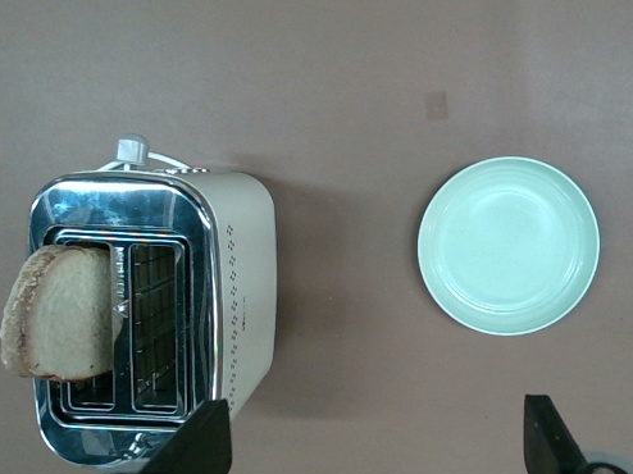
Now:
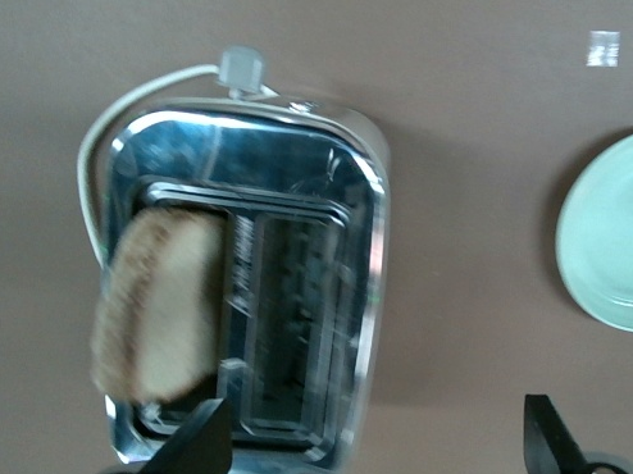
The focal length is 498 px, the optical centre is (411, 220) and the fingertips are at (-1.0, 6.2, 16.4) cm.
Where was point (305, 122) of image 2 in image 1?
[153, 178]
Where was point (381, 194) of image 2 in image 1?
[209, 223]
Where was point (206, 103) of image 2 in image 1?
[92, 172]
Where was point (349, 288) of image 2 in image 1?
[195, 293]
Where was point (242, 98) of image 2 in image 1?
[131, 168]
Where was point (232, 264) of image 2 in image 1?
[115, 282]
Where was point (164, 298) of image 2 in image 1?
[55, 302]
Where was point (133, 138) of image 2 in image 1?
[43, 199]
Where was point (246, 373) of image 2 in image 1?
[132, 365]
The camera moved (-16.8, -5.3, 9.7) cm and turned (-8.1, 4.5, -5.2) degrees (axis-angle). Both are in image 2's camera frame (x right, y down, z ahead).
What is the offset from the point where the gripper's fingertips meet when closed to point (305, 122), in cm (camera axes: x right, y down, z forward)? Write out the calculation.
Match in image 1: (153, 178)
Lens distortion: small
Without the rotation = (153, 178) rotated by (8.1, -4.5, 5.2) degrees = (102, 75)
Parallax in x = 102 - 305 = -203 px
Pixels from centre = 102 - 411 = -309 px
Depth = (focal length * move right - pixels from centre * move ahead) / parallax = (498 * (-16.8) - (-309) * 9.7) / (-203) = (-8366.4 - (-2997.3)) / (-203) = -5369.1 / (-203) = 26.4 cm
Right of the camera = (x - centre x) * depth / focal length = (305 - 411) * 26.4 / 498 = -5.6 cm
Down from the camera = (y - centre y) * depth / focal length = (122 - 220) * 26.4 / 498 = -5.2 cm
From the fingertips = (right, down, depth) - fingertips = (-5.6, -5.2, 26.4) - (-1.0, 6.2, 16.4) = (-4.6, -11.4, 10.0) cm
If I closed now, would that point be between the fingertips? no
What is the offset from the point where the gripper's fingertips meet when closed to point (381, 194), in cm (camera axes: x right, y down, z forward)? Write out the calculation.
Match in image 1: (209, 223)
Lens distortion: small
Without the rotation = (209, 223) rotated by (8.1, -4.5, 5.2) degrees = (163, 130)
Parallax in x = 163 - 381 = -218 px
Pixels from centre = 163 - 411 = -248 px
Depth = (focal length * move right - pixels from centre * move ahead) / parallax = (498 * (-16.8) - (-248) * 9.7) / (-218) = (-8366.4 - (-2405.6)) / (-218) = -5960.8 / (-218) = 27.3 cm
Right of the camera = (x - centre x) * depth / focal length = (381 - 411) * 27.3 / 498 = -1.6 cm
Down from the camera = (y - centre y) * depth / focal length = (194 - 220) * 27.3 / 498 = -1.4 cm
From the fingertips = (right, down, depth) - fingertips = (-1.6, -1.4, 27.3) - (-1.0, 6.2, 16.4) = (-0.6, -7.6, 10.9) cm
If I closed now, would that point be between the fingertips? no
